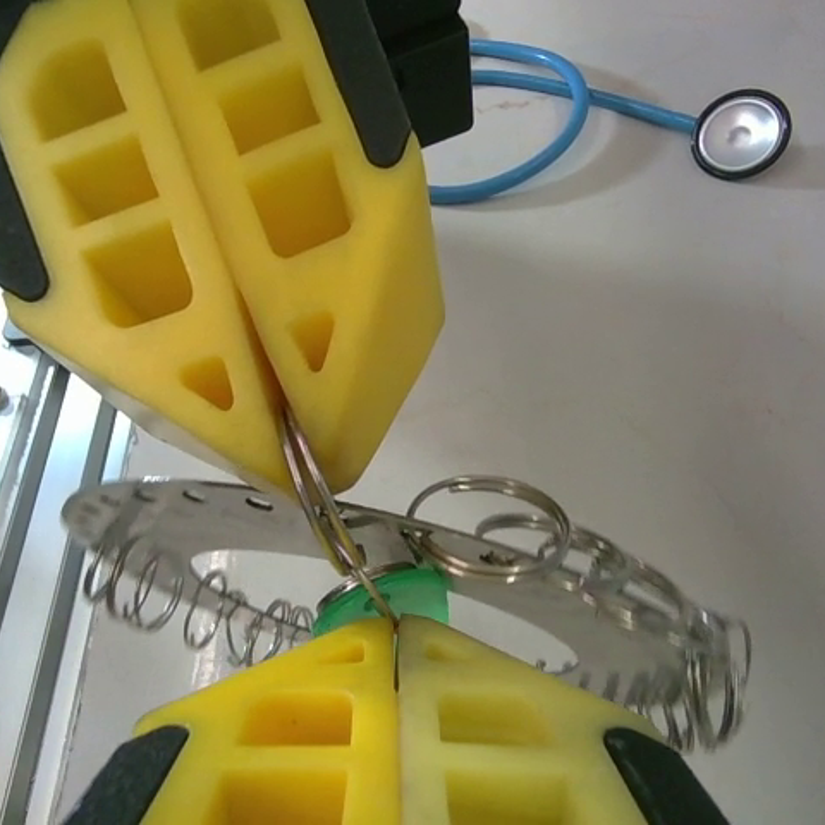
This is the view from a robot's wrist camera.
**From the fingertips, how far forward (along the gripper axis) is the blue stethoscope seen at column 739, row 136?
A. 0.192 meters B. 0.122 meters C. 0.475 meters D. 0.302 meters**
D.

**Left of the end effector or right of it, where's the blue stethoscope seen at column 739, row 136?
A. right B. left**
A.

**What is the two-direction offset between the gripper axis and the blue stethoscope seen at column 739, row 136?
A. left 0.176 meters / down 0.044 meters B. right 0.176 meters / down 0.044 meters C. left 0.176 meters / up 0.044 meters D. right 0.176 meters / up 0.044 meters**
D.

